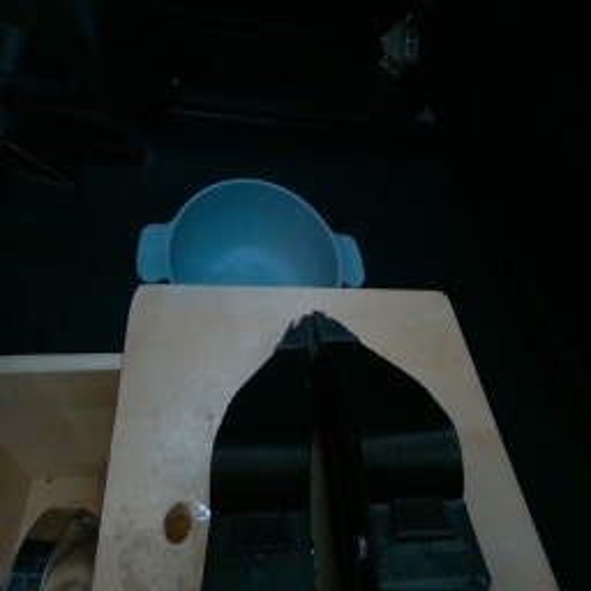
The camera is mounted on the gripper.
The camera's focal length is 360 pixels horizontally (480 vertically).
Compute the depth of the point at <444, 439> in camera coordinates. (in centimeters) 7.3 centimeters
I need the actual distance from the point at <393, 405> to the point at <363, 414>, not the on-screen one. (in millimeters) 7 millimeters
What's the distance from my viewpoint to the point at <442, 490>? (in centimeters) 7.1 centimeters
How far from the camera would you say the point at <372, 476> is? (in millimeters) 71 millimeters
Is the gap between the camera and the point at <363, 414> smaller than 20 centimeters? yes
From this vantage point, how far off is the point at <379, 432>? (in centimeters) 7.4 centimeters
